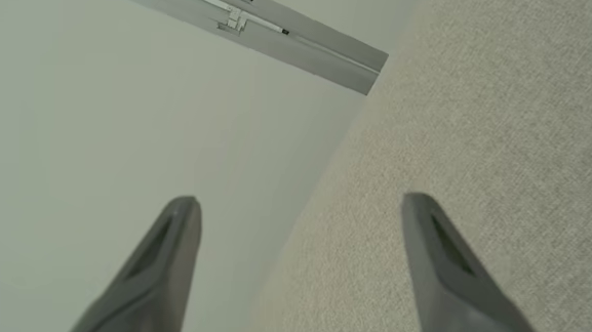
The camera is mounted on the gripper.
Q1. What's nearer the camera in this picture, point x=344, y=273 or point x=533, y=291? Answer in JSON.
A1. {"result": "point x=533, y=291"}

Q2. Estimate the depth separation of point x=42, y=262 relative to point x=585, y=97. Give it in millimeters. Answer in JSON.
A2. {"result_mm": 645}

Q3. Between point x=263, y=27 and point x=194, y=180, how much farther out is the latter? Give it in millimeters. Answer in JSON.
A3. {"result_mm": 108}

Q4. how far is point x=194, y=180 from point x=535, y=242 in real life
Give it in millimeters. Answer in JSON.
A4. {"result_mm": 634}

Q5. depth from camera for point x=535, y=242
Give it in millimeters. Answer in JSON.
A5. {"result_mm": 212}

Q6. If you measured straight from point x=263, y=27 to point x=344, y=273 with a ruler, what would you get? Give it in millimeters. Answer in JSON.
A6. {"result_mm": 427}

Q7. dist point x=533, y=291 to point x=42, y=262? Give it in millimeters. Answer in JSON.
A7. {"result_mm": 853}

